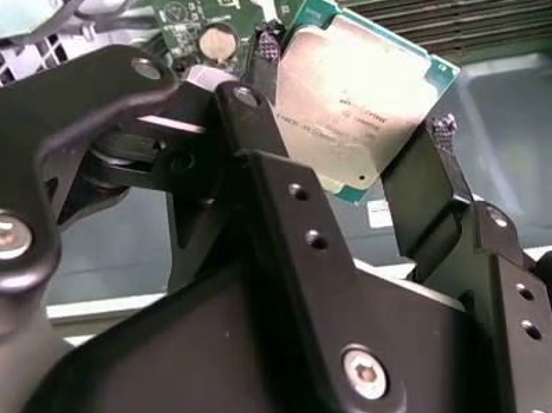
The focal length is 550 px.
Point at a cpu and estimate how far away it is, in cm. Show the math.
Pixel: (341, 114)
Opposite edges: (278, 67), (409, 138)
Size in pixels = sqrt((409 - 278)^2 + (138 - 67)^2) = 149 px
Real size ≈ 4.2 cm
Depth = focal length * real size / size in pixels = 550 * 4.2 / 149 = 15.5 cm
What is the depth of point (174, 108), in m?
0.110
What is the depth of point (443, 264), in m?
0.120
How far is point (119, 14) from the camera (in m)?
0.316
